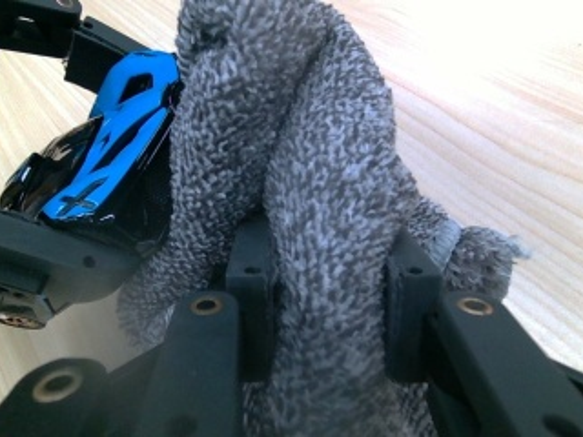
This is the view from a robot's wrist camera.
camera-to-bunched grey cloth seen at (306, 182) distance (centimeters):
8.1
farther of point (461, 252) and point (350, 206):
point (461, 252)
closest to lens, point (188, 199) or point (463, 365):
point (463, 365)
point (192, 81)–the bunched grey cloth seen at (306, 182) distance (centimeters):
3.2
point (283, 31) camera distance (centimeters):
7.7
